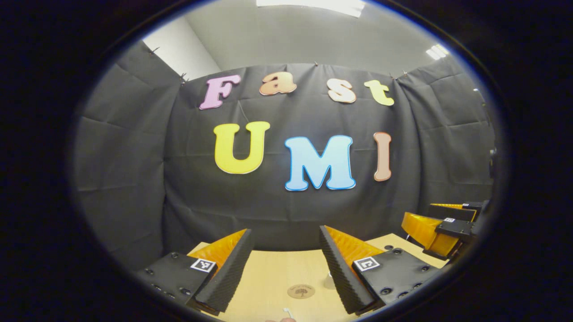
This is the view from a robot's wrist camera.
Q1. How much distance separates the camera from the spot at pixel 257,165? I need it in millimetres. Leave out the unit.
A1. 658

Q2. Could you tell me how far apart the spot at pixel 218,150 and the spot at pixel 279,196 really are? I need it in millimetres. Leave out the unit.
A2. 396

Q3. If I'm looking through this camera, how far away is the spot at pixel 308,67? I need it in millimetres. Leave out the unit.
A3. 686

